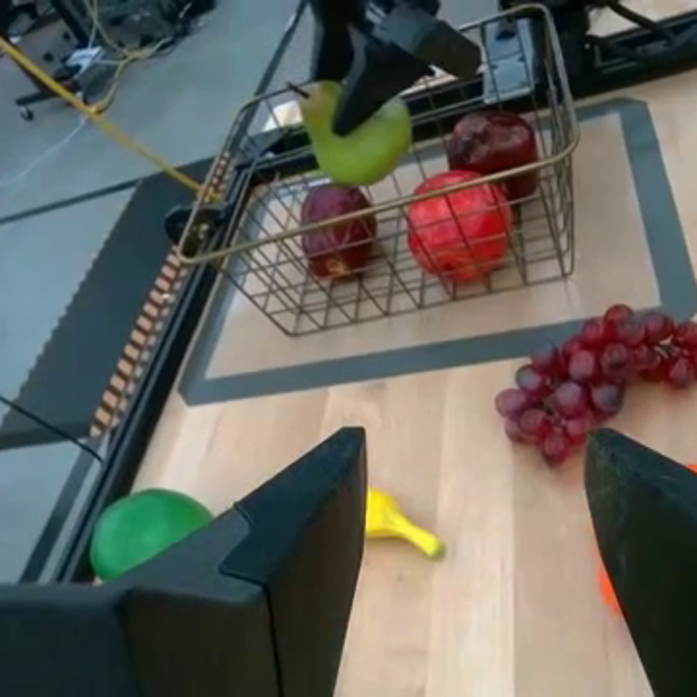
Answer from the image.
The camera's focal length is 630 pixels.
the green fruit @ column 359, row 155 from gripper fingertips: 0.38 meters
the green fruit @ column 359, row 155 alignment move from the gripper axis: left by 0.05 meters / up by 0.04 meters
